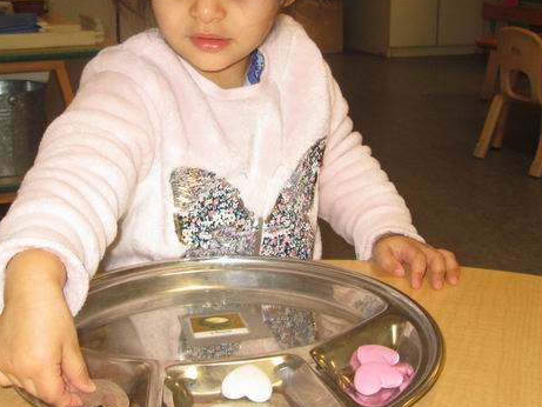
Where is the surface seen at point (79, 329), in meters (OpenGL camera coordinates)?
(-0.15, -0.10, -0.62)

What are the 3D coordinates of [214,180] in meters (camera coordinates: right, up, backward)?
(-0.06, 0.03, -0.94)

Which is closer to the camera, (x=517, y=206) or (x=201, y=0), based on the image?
(x=201, y=0)

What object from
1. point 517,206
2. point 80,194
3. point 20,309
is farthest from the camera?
point 517,206

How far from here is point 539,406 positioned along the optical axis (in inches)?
19.7

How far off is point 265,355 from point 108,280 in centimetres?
15

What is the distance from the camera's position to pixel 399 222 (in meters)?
0.87

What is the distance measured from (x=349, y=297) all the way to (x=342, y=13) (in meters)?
5.71

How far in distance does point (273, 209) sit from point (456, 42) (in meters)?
5.34

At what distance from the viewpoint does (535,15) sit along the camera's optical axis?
386cm

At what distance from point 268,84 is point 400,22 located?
4.97 meters

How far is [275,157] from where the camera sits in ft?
3.18

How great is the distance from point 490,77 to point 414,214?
6.05 feet

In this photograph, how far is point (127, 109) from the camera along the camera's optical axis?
84 cm

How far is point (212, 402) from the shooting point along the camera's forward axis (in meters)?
0.54

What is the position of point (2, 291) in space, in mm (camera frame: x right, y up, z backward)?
(-182, -60, -552)

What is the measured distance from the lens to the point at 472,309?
2.11ft

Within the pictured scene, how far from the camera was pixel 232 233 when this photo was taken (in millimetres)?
938

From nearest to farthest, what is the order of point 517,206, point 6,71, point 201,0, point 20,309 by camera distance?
point 20,309, point 201,0, point 6,71, point 517,206

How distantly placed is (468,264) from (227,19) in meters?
1.51

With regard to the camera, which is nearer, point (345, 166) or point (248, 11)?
point (248, 11)

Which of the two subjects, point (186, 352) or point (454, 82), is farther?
point (454, 82)

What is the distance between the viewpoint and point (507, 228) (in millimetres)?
2497
